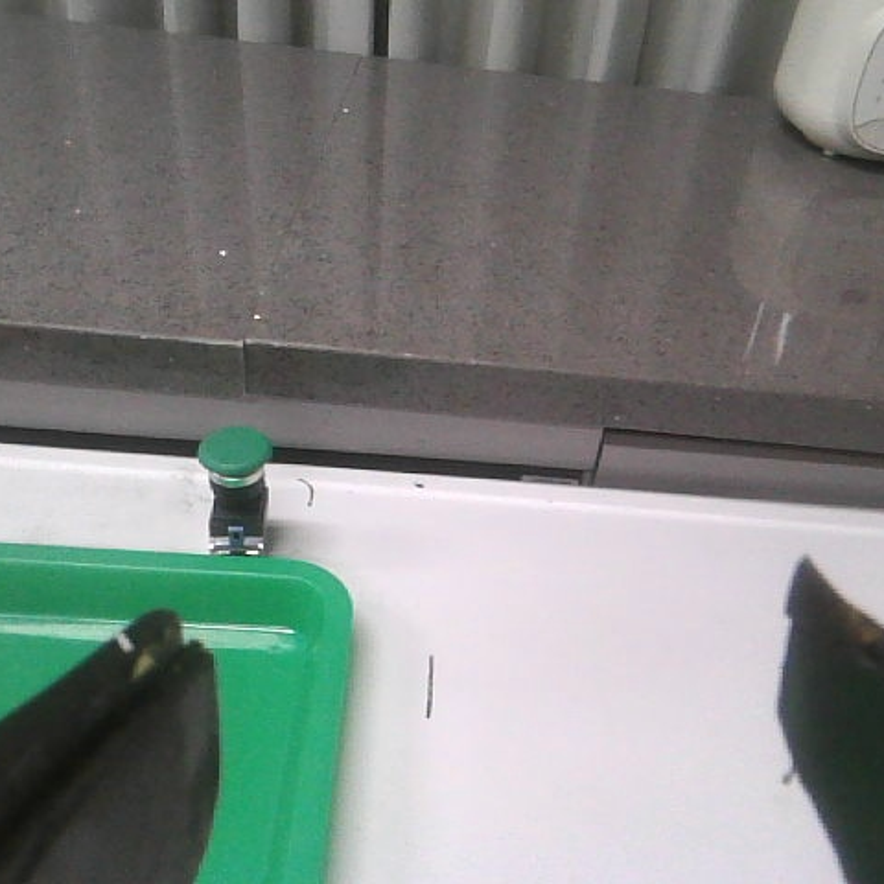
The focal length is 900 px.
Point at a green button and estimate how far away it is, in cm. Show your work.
Pixel: (234, 452)
Opposite edges: (199, 453), (271, 453)
Apparent size = 271 - 199 = 72 px
Actual size ≈ 3.7 cm
Depth = focal length * actual size / apparent size = 900 * 3.7 / 72 = 46.2 cm
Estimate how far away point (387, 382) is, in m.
0.551
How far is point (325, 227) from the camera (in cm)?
66.7
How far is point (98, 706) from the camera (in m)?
0.089
